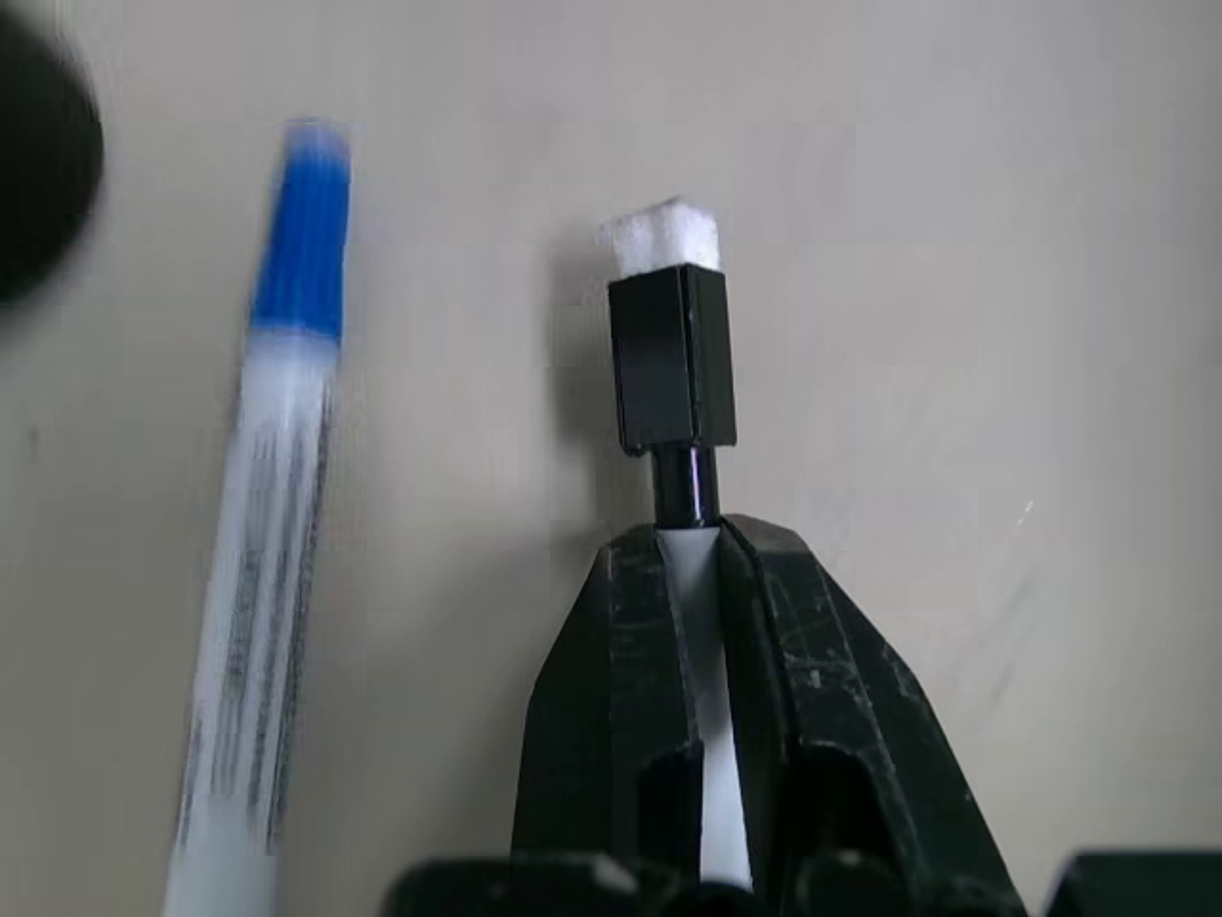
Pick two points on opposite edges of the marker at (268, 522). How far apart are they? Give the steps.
Real span ≈ 1.5 cm
Opposite edges: (221, 516), (315, 529)
Apparent span = √((315 - 221)² + (529 - 516)²) = 95 px
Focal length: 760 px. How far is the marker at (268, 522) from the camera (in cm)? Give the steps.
Depth = focal length · real span / apparent span = 760 · 1.5 / 95 = 12.0 cm
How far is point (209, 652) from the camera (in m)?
0.12
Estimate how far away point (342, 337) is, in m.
0.12
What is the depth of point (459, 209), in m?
0.13
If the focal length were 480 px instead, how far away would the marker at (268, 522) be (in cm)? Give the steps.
Depth = focal length · real span / apparent span = 480 · 1.5 / 95 = 7.6 cm
